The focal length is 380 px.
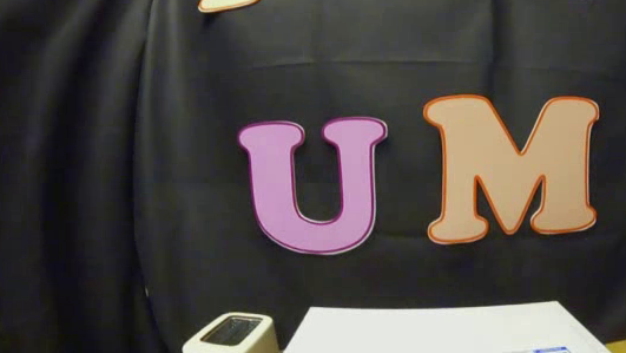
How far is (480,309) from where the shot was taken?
1.486 ft

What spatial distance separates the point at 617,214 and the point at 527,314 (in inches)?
13.51

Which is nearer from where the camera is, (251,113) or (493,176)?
(493,176)

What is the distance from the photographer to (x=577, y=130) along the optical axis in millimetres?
559

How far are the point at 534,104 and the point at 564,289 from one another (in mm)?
419

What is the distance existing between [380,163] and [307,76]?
246mm

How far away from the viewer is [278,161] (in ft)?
2.42

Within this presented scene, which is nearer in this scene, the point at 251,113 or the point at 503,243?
the point at 503,243

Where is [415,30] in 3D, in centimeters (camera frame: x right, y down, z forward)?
(18.1, -32.6, 66.3)

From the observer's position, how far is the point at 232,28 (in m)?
0.78

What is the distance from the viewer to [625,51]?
516 millimetres

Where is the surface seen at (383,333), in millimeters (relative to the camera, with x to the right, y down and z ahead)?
(78, 219, 421)

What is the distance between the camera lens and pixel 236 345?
0.56 m

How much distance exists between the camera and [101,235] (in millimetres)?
722

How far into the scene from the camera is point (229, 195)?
0.78 metres

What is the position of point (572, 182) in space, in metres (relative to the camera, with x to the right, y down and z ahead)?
(0.466, 0.006, 0.567)

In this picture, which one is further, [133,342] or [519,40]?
[133,342]

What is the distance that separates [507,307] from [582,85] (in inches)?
19.24

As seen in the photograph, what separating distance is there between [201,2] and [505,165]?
80.7cm

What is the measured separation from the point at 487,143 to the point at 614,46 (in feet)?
1.21

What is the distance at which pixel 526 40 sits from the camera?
59.5 centimetres
